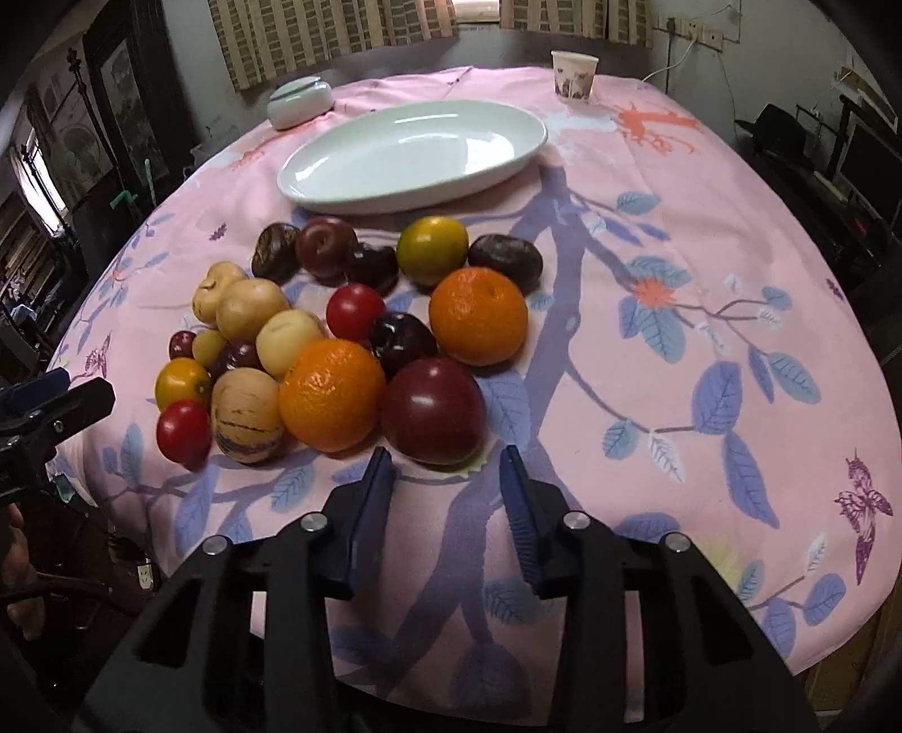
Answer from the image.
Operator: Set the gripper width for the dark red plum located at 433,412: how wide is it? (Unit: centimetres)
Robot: 3.8 cm
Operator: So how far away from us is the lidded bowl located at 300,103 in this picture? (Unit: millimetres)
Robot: 462 mm
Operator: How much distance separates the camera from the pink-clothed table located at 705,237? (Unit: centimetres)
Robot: 18.7 cm
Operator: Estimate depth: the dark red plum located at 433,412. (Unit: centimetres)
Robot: 11.7 cm
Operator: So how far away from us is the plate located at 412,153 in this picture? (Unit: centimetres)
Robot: 29.8 cm
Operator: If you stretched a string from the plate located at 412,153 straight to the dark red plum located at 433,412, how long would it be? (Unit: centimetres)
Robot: 29.5 cm
